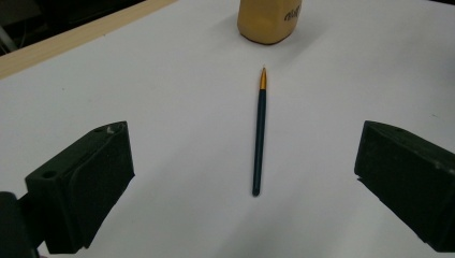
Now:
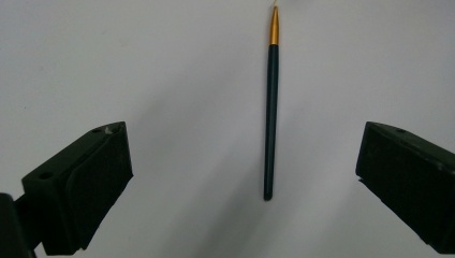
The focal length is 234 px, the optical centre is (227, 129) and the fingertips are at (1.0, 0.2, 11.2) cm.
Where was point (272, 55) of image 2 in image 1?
[261, 96]
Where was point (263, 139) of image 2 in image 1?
[252, 150]
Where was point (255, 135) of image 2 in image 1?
[246, 148]
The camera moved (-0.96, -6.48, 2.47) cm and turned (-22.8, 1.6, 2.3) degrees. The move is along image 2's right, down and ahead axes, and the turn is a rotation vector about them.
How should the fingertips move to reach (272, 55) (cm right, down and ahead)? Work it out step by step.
In image 1: (261, 96)
Lens distortion: small
Corrected for the turn = (261, 96) rotated by (22.8, -1.6, -2.3) degrees = (255, -12)
Disparity in y = -12 - 55 = -67 px
Pixels from centre = -12 - 129 = -141 px
Depth = (focal length * move down - pixels from centre * move ahead) / disparity = (234 * (-6.48) - (-141) * 2.47) / (-67) = (-1516.32 - (-348.27)) / (-67) = -1168.05 / (-67) = 17.4 cm
Right of the camera = (x - centre x) * depth / focal length = (272 - 227) * 17.4 / 234 = 3.3 cm
Down from the camera = (y - centre y) * depth / focal length = (55 - 129) * 17.4 / 234 = -5.5 cm
From the fingertips = (right, down, depth) - fingertips = (3.3, -5.5, 17.4) - (1.0, 0.2, 11.2) = (2.3, -5.7, 6.2) cm
Between the fingers? no
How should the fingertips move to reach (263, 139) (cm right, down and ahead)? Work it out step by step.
In image 1: (252, 150)
Lens distortion: small
Corrected for the turn = (252, 150) rotated by (22.8, -1.6, -2.3) degrees = (245, 54)
Disparity in y = 54 - 139 = -85 px
Pixels from centre = 54 - 129 = -75 px
Depth = (focal length * move down - pixels from centre * move ahead) / disparity = (234 * (-6.48) - (-75) * 2.47) / (-85) = (-1516.32 - (-185.25)) / (-85) = -1331.07 / (-85) = 15.7 cm
Right of the camera = (x - centre x) * depth / focal length = (263 - 227) * 15.7 / 234 = 2.4 cm
Down from the camera = (y - centre y) * depth / focal length = (139 - 129) * 15.7 / 234 = 0.7 cm
From the fingertips = (right, down, depth) - fingertips = (2.4, 0.7, 15.7) - (1.0, 0.2, 11.2) = (1.4, 0.5, 4.5) cm
Between the fingers? no
